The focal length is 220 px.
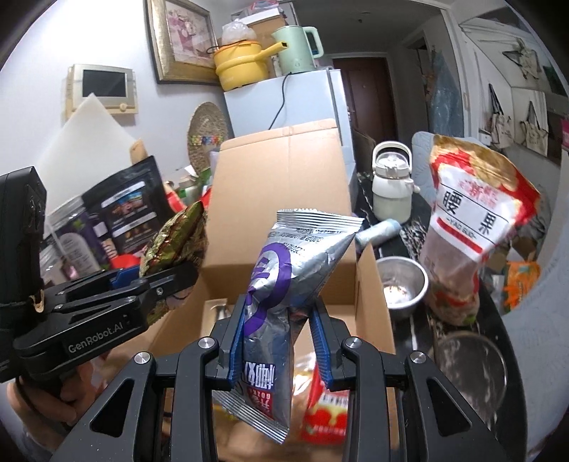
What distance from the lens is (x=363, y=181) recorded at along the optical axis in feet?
2.443

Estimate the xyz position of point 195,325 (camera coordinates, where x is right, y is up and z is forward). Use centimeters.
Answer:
(-12.7, -12.3, 29.4)

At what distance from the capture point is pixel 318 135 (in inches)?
13.26

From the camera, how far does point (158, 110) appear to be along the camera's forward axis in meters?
0.538

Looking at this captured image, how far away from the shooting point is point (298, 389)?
0.198 m

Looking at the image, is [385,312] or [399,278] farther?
[399,278]

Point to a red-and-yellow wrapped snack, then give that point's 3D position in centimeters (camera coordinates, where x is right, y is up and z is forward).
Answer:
[325, 412], at (4.4, -16.2, 15.9)

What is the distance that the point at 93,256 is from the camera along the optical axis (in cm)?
20.4

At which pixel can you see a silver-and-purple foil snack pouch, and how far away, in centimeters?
(285,284), 9.6 centimeters

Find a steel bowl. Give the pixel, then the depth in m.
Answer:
(405, 284), 0.300 m

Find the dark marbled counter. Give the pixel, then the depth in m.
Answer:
(420,331), 0.243 m

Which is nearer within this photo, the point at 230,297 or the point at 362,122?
the point at 230,297

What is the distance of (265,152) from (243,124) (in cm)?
63.6

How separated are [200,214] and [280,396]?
0.121m

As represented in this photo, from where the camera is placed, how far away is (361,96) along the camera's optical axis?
2.792m

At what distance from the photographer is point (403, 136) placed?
2783 mm

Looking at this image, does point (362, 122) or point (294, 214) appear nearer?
point (294, 214)

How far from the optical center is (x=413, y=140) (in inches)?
23.83

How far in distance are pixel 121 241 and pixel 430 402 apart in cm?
40.2

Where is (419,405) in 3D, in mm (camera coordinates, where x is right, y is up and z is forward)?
(43, -50, 42)

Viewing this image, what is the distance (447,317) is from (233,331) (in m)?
0.295

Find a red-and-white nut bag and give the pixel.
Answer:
(473, 231)
